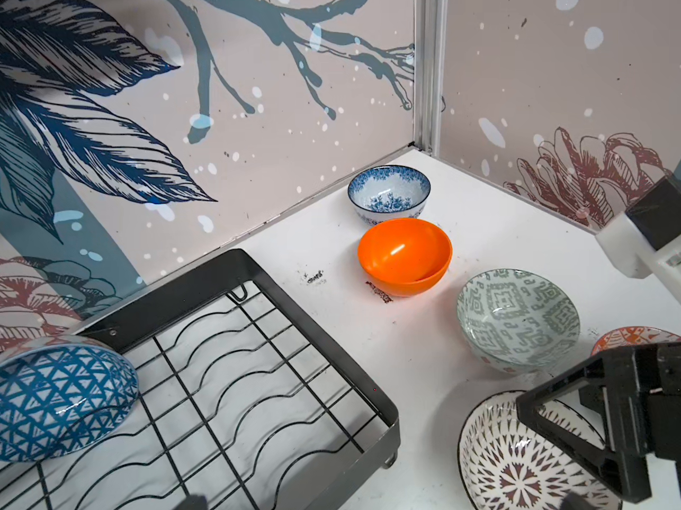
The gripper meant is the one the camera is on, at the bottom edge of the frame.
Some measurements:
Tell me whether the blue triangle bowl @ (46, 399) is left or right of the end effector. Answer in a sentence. The side of the gripper that the blue triangle bowl @ (46, 399) is on is the left.
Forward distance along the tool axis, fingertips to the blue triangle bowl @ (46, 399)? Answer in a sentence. The axial distance from the jaws to the blue triangle bowl @ (46, 399) is 175 mm.
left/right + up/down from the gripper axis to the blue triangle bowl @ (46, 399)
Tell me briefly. Go 283 mm to the left and 116 mm down.
